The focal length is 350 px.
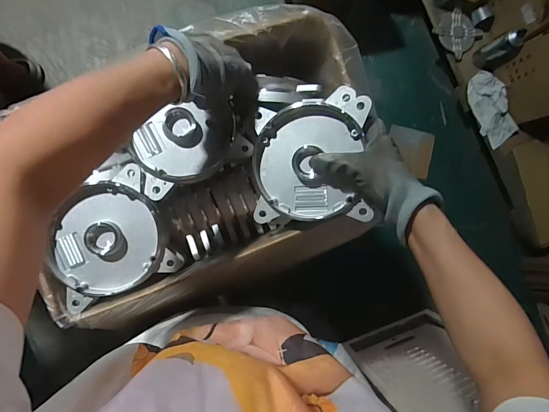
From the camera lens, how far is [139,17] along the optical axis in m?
1.292

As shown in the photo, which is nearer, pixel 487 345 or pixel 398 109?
pixel 487 345

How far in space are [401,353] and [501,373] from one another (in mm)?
925

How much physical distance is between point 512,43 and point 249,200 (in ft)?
4.306

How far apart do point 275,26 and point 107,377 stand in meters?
0.429

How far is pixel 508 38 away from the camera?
1.288 meters

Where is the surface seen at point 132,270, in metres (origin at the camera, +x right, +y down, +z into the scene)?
(-0.182, 0.082, 0.436)

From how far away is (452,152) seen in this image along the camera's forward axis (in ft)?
5.401

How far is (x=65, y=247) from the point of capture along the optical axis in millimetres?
426

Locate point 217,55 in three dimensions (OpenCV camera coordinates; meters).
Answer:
(-0.062, -0.160, 0.370)

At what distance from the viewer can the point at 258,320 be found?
0.349 m

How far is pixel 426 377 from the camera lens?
0.942m

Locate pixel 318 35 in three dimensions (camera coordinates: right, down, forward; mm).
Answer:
(59, -233, 481)

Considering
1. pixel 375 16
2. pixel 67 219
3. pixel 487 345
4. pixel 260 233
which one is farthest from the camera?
pixel 375 16

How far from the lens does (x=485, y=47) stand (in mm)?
1403

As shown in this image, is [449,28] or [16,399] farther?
[449,28]

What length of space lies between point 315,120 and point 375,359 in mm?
971

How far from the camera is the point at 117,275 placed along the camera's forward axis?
43.4 cm

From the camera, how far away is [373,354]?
1180 millimetres

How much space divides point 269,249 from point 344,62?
299mm

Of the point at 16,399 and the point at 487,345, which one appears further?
the point at 487,345

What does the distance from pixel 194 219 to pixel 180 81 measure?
0.744ft

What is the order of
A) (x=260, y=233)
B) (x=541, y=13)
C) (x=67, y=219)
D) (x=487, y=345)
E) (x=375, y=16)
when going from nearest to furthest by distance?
(x=487, y=345)
(x=67, y=219)
(x=260, y=233)
(x=541, y=13)
(x=375, y=16)
